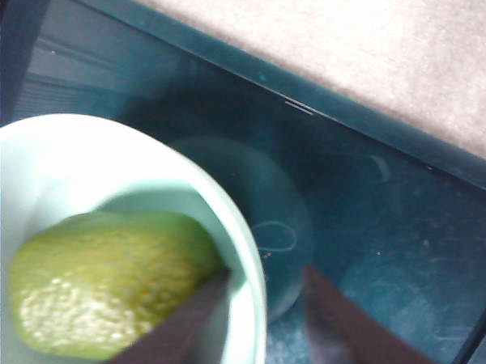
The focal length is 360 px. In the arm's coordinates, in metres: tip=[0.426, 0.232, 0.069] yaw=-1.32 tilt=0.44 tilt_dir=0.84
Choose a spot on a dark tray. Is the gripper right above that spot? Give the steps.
Dark tray: pixel (406, 219)
Going straight down, the gripper lands at: (268, 278)
Offset right in the picture ≈ 0.046 m
Offset up in the picture ≈ 0.019 m
Picture right, in the arm's axes = (cos(yaw), sin(yaw)) = (cos(-1.32), sin(-1.32)) = (0.248, -0.969)
Picture up, in the arm's axes = (-sin(yaw), cos(yaw)) = (0.969, 0.248)
Move = offset right * picture right + offset up * picture up = 0.046 * (0.248, -0.969) + 0.019 * (0.969, 0.248) = (0.030, -0.040) m
Target = tip + move = (0.426, 0.232) + (0.030, -0.040) = (0.456, 0.192) m
Distance to move = sqrt(0.030^2 + (-0.040)^2) = 0.050 m
Lined up (within 0.02 m)? 0.050 >= 0.02, so no
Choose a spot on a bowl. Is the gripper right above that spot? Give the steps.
Bowl: pixel (69, 165)
Going straight down, the gripper lands at: (268, 278)
Offset right in the picture ≈ -0.067 m
Offset up in the picture ≈ 0.038 m
Picture right, in the arm's axes = (cos(yaw), sin(yaw)) = (cos(-1.32), sin(-1.32)) = (0.248, -0.969)
Picture up, in the arm's axes = (-sin(yaw), cos(yaw)) = (0.969, 0.248)
Move = offset right * picture right + offset up * picture up = -0.067 * (0.248, -0.969) + 0.038 * (0.969, 0.248) = (0.020, 0.074) m
Target = tip + move = (0.426, 0.232) + (0.020, 0.074) = (0.446, 0.306) m
Distance to move = sqrt(0.020^2 + 0.074^2) = 0.077 m
Lined up (within 0.02 m)? 0.077 >= 0.02, so no
